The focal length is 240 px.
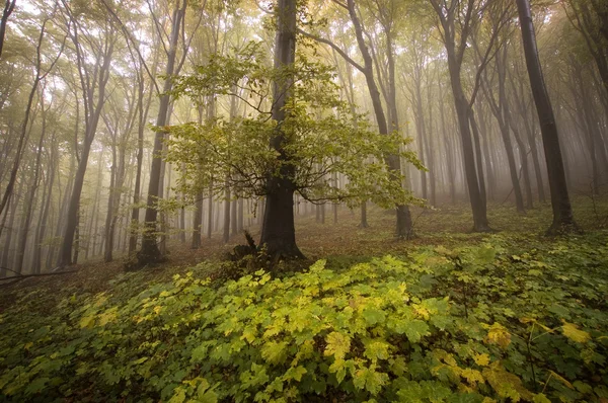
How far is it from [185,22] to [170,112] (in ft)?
17.3

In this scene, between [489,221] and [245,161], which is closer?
[245,161]

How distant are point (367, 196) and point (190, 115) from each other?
1845 cm

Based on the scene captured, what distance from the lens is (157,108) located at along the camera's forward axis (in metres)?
21.5

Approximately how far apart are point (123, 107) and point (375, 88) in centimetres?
2113

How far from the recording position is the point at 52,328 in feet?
16.6

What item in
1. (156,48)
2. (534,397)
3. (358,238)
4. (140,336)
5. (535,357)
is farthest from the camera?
(156,48)

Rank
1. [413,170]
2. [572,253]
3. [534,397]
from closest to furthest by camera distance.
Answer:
[534,397], [572,253], [413,170]

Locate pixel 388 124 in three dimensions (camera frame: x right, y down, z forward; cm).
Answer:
(802, -735, 2294)

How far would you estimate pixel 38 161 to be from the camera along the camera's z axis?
14.9m

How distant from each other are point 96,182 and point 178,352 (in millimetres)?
38107

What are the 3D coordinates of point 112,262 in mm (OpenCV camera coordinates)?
(-10024, 3217, 12703)

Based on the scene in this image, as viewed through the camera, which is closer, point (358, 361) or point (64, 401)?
point (358, 361)

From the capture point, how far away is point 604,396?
2117 millimetres

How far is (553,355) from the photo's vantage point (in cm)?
257

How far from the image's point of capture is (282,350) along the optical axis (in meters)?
2.79

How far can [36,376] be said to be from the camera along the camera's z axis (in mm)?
3496

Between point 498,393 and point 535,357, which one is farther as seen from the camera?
point 535,357

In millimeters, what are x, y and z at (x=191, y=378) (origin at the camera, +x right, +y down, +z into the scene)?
(-1469, 2299, 3146)

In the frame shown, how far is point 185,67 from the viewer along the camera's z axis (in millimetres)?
15586

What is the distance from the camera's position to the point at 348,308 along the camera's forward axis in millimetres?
3100

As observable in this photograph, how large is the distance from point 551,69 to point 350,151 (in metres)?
24.4

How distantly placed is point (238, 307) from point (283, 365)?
52.3 inches
